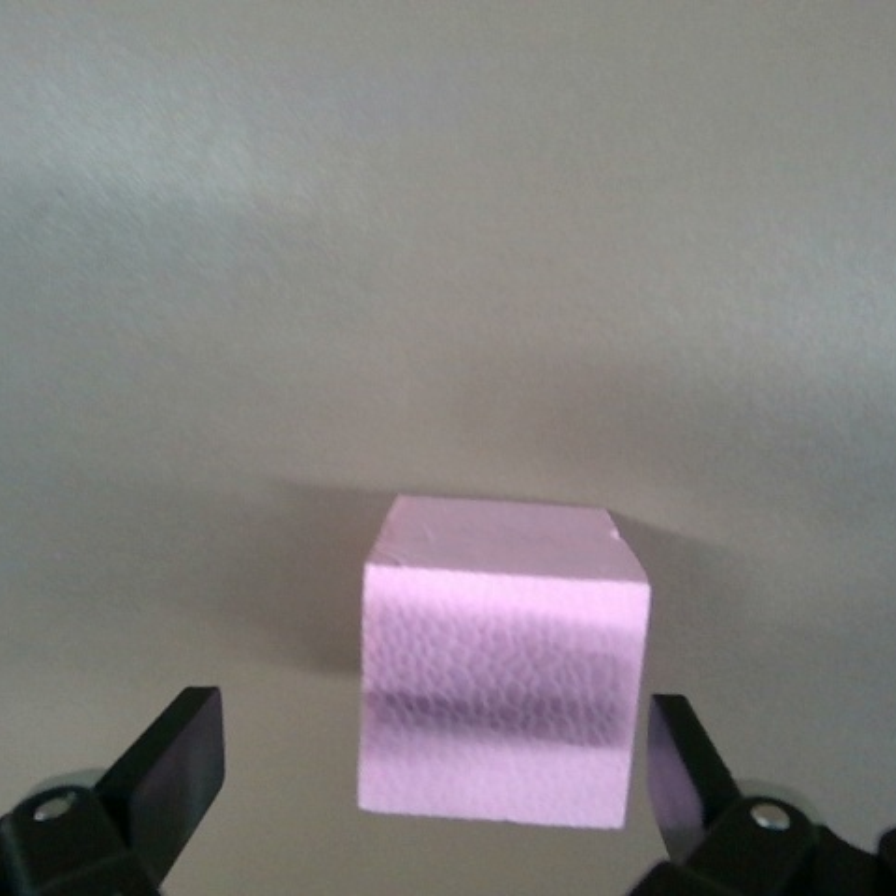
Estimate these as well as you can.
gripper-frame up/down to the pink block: up: 32 millimetres
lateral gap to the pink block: right: 15 millimetres
